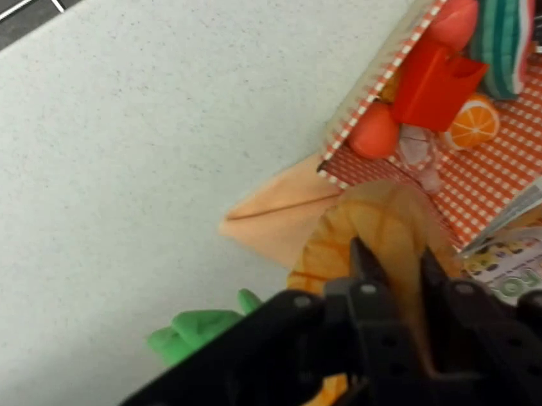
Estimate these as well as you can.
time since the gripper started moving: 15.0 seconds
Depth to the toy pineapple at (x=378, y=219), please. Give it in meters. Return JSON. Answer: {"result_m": 0.16}
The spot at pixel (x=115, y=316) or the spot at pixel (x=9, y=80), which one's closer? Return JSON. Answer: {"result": "spot at pixel (x=9, y=80)"}
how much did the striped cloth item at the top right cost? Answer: can't tell from the photo
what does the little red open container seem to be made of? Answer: looks like plastic
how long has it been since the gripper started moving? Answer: it's been 15.0 seconds since the gripper started moving.
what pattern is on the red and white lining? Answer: checkered
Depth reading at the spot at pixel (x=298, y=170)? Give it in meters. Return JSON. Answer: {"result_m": 0.46}
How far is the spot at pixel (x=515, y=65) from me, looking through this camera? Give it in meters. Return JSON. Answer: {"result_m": 0.40}
